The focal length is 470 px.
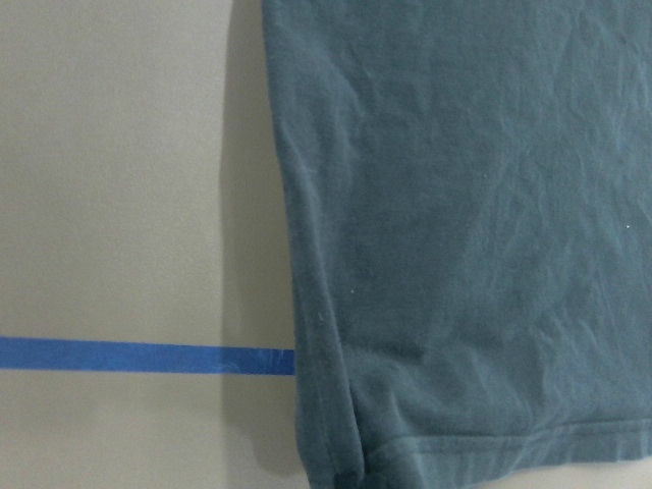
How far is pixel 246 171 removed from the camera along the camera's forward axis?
0.181 m

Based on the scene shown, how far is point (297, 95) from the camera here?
0.626ft

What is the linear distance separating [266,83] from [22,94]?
8.3 centimetres

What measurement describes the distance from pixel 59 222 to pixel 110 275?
0.91 inches

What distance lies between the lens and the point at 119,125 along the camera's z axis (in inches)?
6.42

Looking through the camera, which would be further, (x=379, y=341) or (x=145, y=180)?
(x=379, y=341)

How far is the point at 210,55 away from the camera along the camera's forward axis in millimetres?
178

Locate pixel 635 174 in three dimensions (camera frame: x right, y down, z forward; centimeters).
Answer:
(18.2, -4.3, 27.9)

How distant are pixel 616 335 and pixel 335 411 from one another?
6.99 inches

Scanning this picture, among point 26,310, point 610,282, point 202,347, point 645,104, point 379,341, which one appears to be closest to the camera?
point 26,310

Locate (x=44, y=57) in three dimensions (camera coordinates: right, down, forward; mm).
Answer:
(-93, -62, 155)

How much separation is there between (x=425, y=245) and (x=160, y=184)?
0.373 feet

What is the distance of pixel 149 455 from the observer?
0.161m

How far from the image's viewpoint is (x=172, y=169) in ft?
0.557

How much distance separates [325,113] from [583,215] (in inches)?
6.21

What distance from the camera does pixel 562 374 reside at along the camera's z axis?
0.787 ft

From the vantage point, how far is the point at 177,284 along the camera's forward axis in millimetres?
168

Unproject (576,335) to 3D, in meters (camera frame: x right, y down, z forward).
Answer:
(0.131, 0.046, 0.248)

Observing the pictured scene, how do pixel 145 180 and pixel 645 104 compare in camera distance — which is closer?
pixel 145 180

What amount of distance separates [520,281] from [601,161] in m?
0.095

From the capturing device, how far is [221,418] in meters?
0.172

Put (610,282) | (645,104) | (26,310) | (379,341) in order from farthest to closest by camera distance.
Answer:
(645,104), (610,282), (379,341), (26,310)

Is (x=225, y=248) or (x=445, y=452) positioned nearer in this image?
(x=225, y=248)
